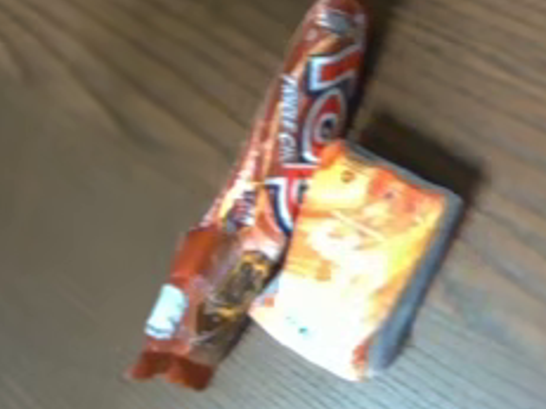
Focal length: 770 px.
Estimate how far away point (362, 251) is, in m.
0.26
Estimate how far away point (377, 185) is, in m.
0.27
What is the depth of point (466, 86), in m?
0.29
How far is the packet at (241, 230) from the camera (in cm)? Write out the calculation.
Actual size ≈ 15.6 cm
Opposite edges: (162, 375), (363, 10)
Apparent size = sqrt((363 - 162)^2 + (375 - 10)^2) = 417 px
Depth = focal length * actual size / apparent size = 770 * 15.6 / 417 = 28.8 cm
